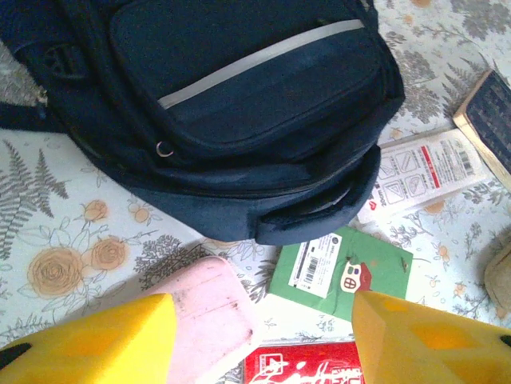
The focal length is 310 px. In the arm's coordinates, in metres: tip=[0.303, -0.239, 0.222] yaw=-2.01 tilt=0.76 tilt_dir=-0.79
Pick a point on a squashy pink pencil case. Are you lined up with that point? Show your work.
Squashy pink pencil case: pixel (209, 312)
Going straight down, the gripper lands at: (198, 285)
Offset right in the picture ≈ 0.010 m
Offset up in the picture ≈ -0.021 m
Picture right, in the arm's axes = (cos(yaw), sin(yaw)) = (cos(-2.01), sin(-2.01)) = (-0.425, -0.905)
Picture up, in the arm's axes = (-sin(yaw), cos(yaw)) = (0.905, -0.425)
Move = offset right · picture right + offset up · picture up = 0.010 · (-0.425, -0.905) + (-0.021) · (0.905, -0.425) = (-0.023, 0.000) m
Target = tip + move = (0.303, -0.239) + (-0.023, 0.000) = (0.280, -0.239) m
Distance to move = √((-0.023)² + 0.000²) = 0.023 m
Lined up (within 0.02 m)? 0.023 ≥ 0.02, so no
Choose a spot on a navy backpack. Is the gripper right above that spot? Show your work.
Navy backpack: pixel (239, 97)
Going straight down, the gripper lands at: (198, 285)
Offset right in the picture ≈ 0.021 m
Offset up in the picture ≈ 0.146 m
Picture right, in the arm's axes = (cos(yaw), sin(yaw)) = (cos(-2.01), sin(-2.01)) = (-0.425, -0.905)
Picture up, in the arm's axes = (-sin(yaw), cos(yaw)) = (0.905, -0.425)
Move = offset right · picture right + offset up · picture up = 0.021 · (-0.425, -0.905) + 0.146 · (0.905, -0.425) = (0.123, -0.081) m
Target = tip + move = (0.303, -0.239) + (0.123, -0.081) = (0.426, -0.320) m
Distance to move = √(0.123² + (-0.081)²) = 0.147 m
Lined up (within 0.02 m)? 0.147 ≥ 0.02, so no
